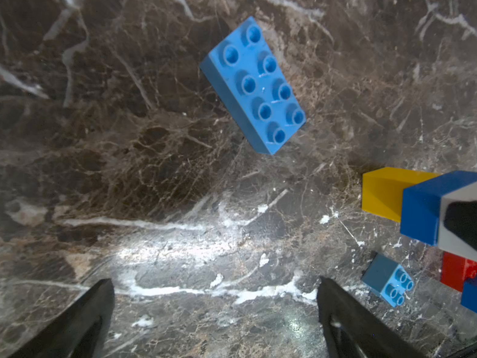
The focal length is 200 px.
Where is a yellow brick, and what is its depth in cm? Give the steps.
Position in the image: (385, 181)
Opposite edges: (395, 221), (402, 169)
Size in pixels = sqrt((402 - 395)^2 + (221 - 169)^2) = 52 px
Real size: about 4.1 cm
Distance from the camera = focal length * real size / size in pixels = 200 * 4.1 / 52 = 15.8 cm
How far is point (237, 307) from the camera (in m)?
0.158
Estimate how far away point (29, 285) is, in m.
0.109
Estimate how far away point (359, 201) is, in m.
0.184
